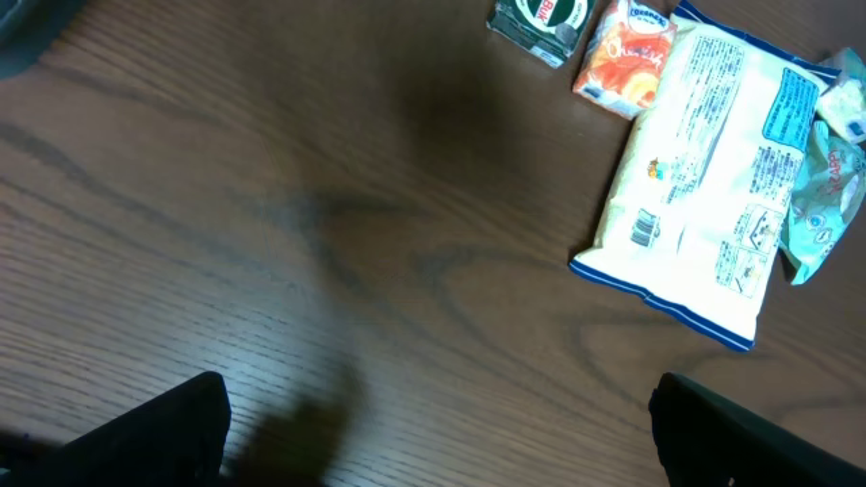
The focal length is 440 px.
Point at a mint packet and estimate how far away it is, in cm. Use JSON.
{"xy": [828, 194], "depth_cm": 33.2}
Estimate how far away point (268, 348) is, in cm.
26.9
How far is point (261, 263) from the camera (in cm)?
27.1
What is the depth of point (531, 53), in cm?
31.9
